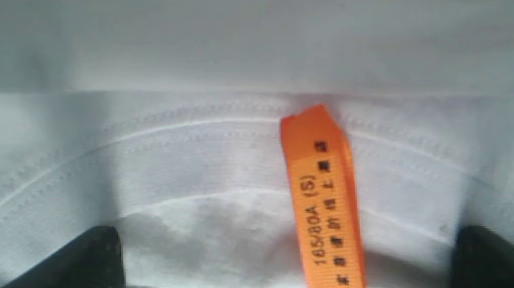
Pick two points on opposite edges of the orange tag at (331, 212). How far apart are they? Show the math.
True size ~ 1.4 cm
Opposite edges: (296, 219), (357, 208)
Size in the image = sqrt((357 - 296)**2 + (219 - 208)**2) = 62 px
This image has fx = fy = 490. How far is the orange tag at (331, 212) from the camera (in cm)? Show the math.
Distance = focal length * true size / size in the image = 490 * 1.4 / 62 = 11.1 cm
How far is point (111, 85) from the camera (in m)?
0.115
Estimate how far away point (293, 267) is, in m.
0.118
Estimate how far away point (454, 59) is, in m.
0.107
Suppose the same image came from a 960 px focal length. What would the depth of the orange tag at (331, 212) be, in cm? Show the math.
Distance = focal length * true size / size in the image = 960 * 1.4 / 62 = 21.7 cm
